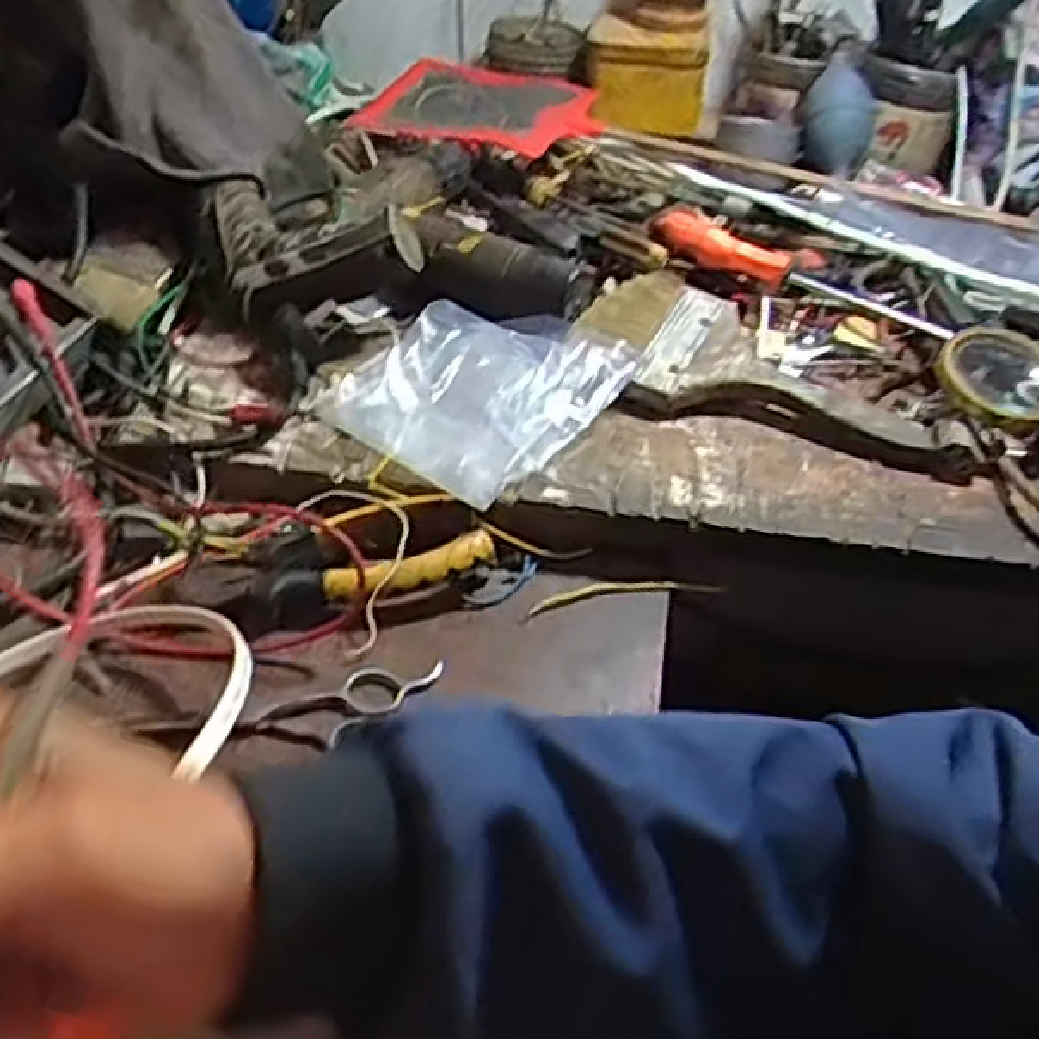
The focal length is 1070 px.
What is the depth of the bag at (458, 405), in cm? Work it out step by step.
Edges: (322, 415), (635, 361)
Real span parallel to the image plane ≈ 17.5 cm
Span in pixels = √((635 − 322)² + (415 − 361)²) = 318 px
Depth = focal length × real span / span in pixels = 1070 × 17.5 / 318 = 58.9 cm
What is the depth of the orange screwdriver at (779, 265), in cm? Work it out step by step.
Edges: (651, 223), (952, 331)
Real span parallel to the image plane ≈ 21.1 cm
Span in pixels = √((952 − 651)² + (331 − 223)²) = 320 px
Depth = focal length × real span / span in pixels = 1070 × 21.1 / 320 = 70.6 cm
